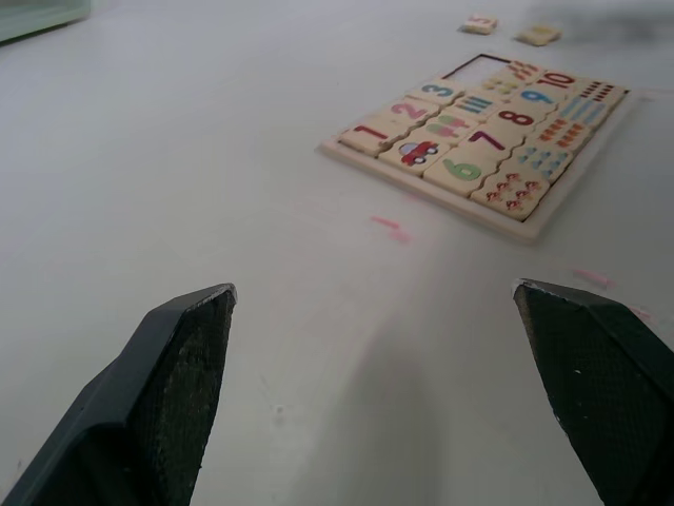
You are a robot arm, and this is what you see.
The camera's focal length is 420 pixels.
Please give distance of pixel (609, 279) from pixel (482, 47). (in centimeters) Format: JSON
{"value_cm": 26.8}
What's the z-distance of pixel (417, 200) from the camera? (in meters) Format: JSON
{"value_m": 0.208}
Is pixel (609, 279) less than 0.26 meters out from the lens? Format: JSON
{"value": true}
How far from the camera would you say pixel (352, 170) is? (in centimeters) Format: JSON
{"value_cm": 22.6}
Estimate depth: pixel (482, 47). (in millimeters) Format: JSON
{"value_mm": 360}
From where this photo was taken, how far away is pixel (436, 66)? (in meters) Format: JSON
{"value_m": 0.329}
